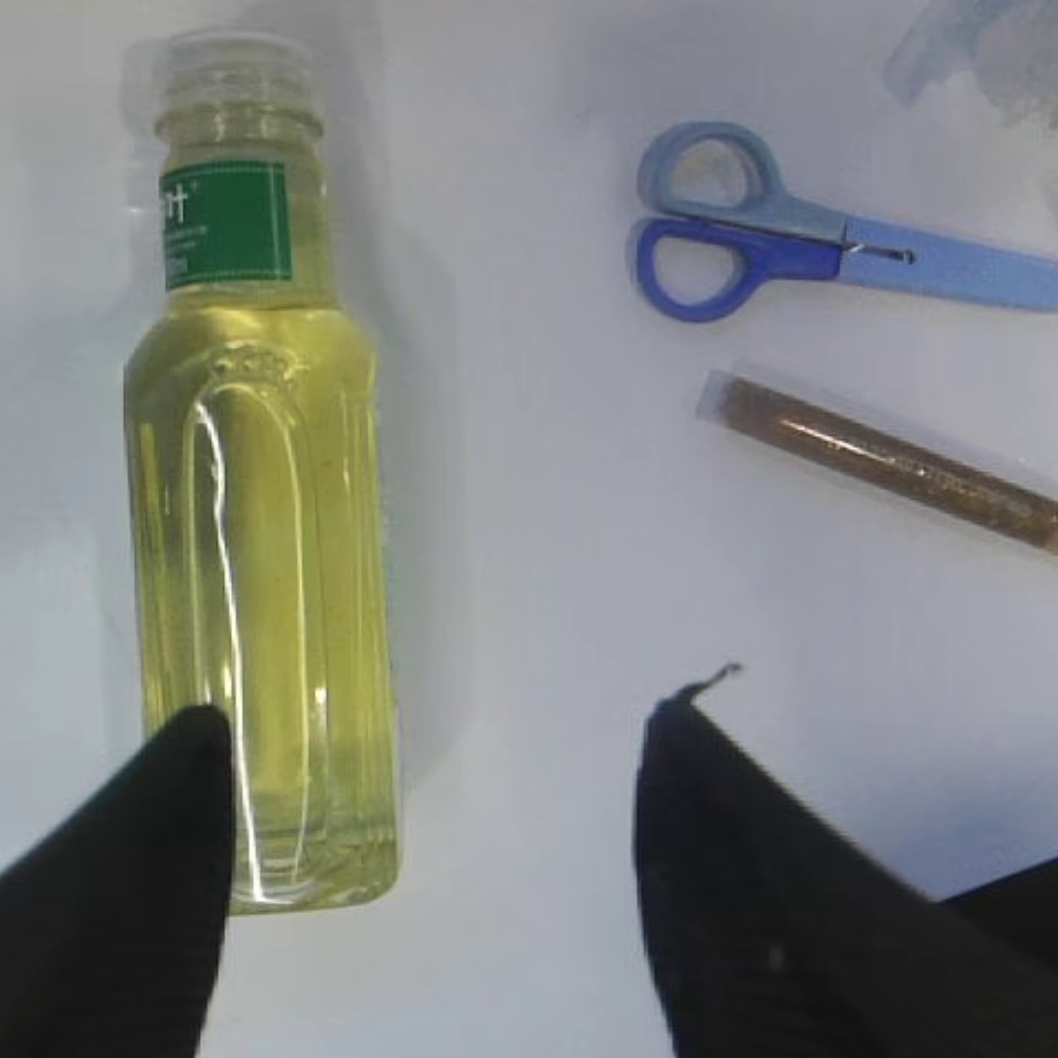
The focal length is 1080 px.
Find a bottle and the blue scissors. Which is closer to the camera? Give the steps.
Bottle: pixel (247, 395), depth ≈ 24.5 cm
Blue scissors: pixel (781, 236), depth ≈ 29.9 cm
Depths: 24.5 < 29.9
Closer: bottle
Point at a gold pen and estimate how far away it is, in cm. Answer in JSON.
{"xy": [761, 413], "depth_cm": 29.8}
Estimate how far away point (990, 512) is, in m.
0.301
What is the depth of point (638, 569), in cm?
30.9
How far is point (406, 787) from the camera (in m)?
0.312
